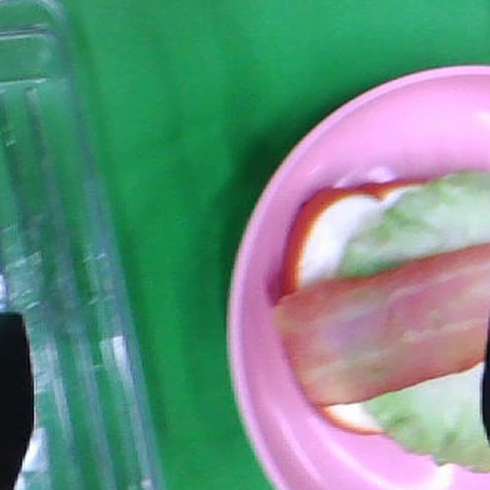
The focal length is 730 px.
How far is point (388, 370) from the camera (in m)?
0.267
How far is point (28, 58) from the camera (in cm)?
27.3
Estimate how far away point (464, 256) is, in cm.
27.9
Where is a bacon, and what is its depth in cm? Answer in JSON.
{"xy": [363, 338], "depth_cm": 26.4}
